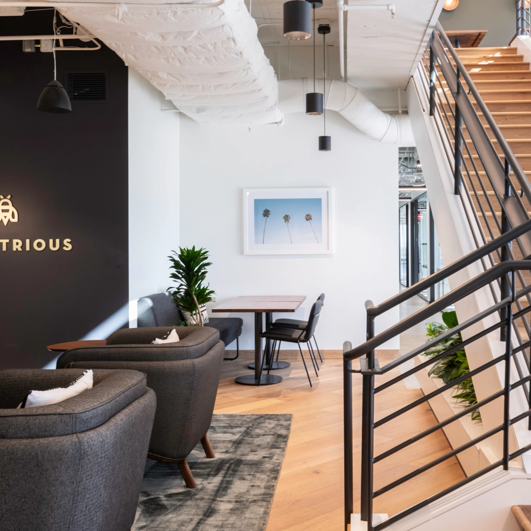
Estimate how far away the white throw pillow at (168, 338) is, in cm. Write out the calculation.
Endpoints: (152, 344), (177, 334)
Real size ≈ 16.0 cm
Size in pixels = √((177 - 152)² + (344 - 334)²) = 27 px
Focal length ≈ 550 px
Depth = focal length · real size / size in pixels = 550 · 16.0 / 27 = 325.9 cm
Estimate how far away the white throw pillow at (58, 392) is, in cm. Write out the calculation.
Endpoints: (23, 404), (93, 378)
Real size ≈ 28.4 cm
Size in pixels = √((93 - 23)² + (404 - 378)²) = 75 px
Depth = focal length · real size / size in pixels = 550 · 28.4 / 75 = 208.3 cm
